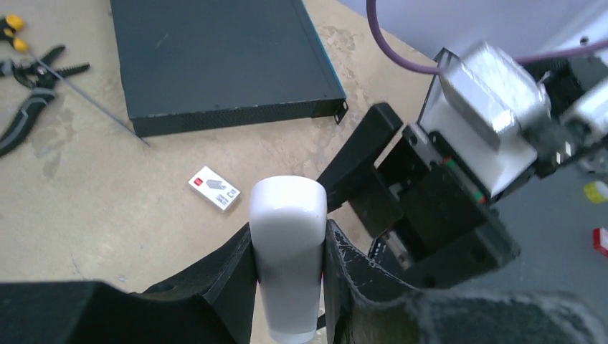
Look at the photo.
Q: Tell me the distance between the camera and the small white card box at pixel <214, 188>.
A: 36.5 centimeters
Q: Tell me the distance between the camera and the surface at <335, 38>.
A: 57.9 centimeters
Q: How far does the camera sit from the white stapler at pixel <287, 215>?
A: 11.0 centimeters
